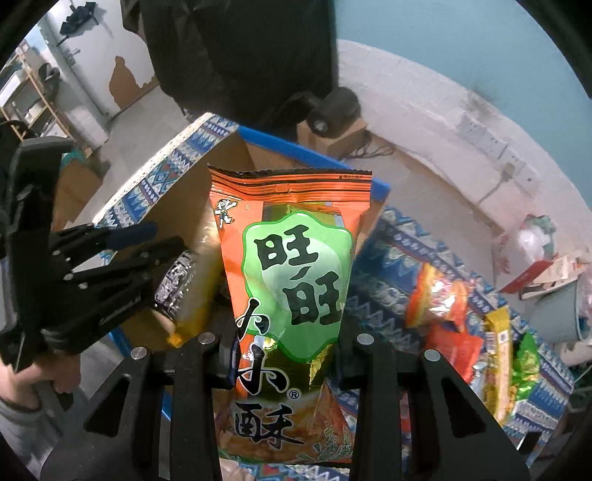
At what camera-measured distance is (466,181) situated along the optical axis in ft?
2.065

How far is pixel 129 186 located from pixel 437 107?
0.913 m

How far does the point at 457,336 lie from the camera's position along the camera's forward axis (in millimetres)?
208

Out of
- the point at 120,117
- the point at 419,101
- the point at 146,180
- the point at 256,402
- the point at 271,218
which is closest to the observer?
the point at 256,402

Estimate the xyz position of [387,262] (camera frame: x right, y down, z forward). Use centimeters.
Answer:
(13.3, 3.1, 28.1)

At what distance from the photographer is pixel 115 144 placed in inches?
51.45

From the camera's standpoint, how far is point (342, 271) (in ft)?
0.283

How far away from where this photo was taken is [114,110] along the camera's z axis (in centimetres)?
154.8

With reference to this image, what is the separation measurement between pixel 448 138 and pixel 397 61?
31.2 centimetres

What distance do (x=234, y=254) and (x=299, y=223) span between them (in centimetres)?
3.0

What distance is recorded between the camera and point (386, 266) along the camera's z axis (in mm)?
279

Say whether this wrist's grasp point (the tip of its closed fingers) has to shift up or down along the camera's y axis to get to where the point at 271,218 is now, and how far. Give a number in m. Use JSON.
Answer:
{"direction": "up", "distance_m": 0.046}

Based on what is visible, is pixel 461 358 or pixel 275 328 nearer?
pixel 275 328

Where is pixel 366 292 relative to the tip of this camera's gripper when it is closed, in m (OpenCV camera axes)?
(0.099, 0.030, 0.140)

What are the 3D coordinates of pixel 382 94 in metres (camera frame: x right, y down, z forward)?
(0.352, -0.533, 0.659)

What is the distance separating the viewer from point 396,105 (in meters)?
0.654

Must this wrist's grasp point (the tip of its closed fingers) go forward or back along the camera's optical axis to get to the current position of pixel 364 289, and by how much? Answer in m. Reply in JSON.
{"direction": "forward", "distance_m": 0.143}

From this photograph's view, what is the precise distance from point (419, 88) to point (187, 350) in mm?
844

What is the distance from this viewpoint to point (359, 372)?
2.59 inches

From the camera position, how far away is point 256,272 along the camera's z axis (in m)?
0.088

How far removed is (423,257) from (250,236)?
263 mm

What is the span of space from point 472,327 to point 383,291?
0.158 m

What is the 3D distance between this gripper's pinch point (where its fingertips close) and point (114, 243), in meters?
0.155

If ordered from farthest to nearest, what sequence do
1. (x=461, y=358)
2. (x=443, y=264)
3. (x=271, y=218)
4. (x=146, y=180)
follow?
(x=146, y=180) → (x=443, y=264) → (x=461, y=358) → (x=271, y=218)

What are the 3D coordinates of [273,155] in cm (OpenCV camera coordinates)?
(-1.7, -11.4, 29.7)

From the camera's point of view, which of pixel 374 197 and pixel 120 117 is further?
pixel 120 117

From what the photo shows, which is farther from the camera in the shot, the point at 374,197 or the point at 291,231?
the point at 374,197
